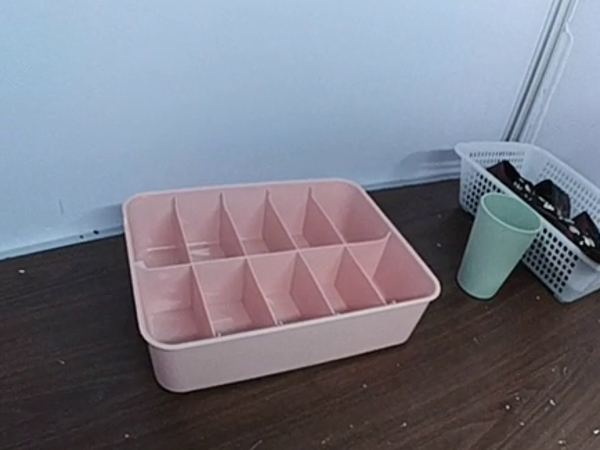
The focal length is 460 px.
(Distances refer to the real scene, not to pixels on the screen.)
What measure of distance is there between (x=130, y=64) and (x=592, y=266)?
0.638 meters

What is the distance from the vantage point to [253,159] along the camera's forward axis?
2.243ft

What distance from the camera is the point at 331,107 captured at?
2.286 ft

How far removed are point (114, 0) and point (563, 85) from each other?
84.0cm

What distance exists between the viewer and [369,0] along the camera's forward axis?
617 millimetres

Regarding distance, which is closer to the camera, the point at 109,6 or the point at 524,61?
the point at 109,6

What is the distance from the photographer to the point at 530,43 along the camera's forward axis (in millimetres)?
823

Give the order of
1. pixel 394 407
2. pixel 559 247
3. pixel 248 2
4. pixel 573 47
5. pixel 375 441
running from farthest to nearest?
pixel 573 47
pixel 559 247
pixel 248 2
pixel 394 407
pixel 375 441

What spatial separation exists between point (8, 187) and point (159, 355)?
32.9 centimetres

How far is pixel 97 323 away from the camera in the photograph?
46.7 centimetres

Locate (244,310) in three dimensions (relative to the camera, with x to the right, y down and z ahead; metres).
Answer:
(-0.062, 0.093, 0.500)

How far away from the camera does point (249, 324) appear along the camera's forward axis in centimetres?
48.9

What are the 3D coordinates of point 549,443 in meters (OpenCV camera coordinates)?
(0.268, 0.234, 0.412)

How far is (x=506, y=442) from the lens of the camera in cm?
41.2

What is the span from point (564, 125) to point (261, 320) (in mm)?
765

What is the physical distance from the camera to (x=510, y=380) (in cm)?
48.5

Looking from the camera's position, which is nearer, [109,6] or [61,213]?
[109,6]

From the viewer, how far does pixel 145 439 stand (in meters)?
0.370

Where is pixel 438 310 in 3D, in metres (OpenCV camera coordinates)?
(0.176, 0.108, 0.566)

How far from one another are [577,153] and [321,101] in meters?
0.555

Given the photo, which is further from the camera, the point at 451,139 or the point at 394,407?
the point at 451,139

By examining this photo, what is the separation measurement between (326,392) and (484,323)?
244 millimetres

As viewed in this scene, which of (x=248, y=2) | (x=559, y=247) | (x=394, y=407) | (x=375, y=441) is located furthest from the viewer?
(x=559, y=247)
